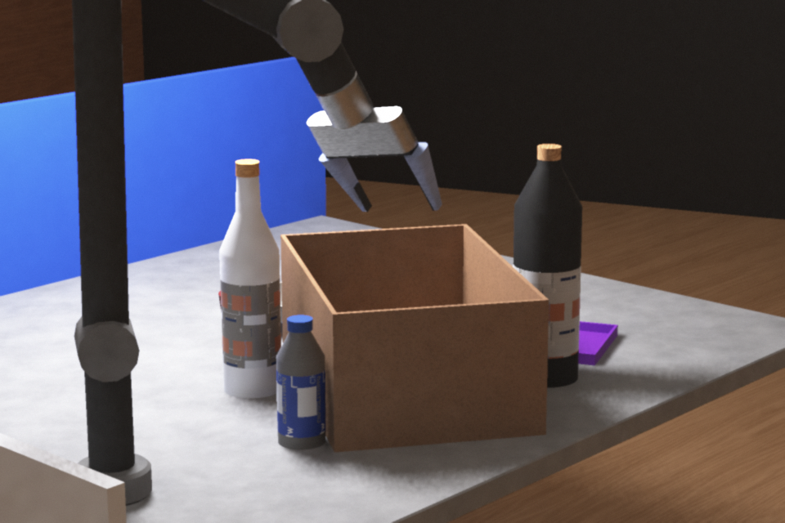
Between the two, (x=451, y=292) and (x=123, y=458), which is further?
(x=451, y=292)

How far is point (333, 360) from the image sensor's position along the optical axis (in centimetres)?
207.6

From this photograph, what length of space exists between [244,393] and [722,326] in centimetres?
73.1

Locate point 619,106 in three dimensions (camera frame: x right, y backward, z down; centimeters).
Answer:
(74.0, -583.1, -50.5)

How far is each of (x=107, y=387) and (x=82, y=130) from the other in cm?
28.1

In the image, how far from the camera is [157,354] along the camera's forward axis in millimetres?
2465

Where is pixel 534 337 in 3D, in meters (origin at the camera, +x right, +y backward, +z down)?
(0.168, -2.123, 0.091)

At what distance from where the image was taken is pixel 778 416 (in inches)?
155.70

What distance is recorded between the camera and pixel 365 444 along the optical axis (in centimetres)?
211.1

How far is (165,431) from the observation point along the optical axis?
2.176 meters

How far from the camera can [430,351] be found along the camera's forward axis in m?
2.099

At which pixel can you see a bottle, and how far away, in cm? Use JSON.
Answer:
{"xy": [249, 293], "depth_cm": 225.3}

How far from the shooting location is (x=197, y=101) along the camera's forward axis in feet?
9.749

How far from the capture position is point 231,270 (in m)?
2.252

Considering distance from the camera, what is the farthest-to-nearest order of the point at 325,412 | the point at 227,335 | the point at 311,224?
1. the point at 311,224
2. the point at 227,335
3. the point at 325,412

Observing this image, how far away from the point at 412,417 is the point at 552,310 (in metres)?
0.285

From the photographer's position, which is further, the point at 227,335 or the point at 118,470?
the point at 227,335

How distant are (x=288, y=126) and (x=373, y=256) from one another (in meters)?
0.744
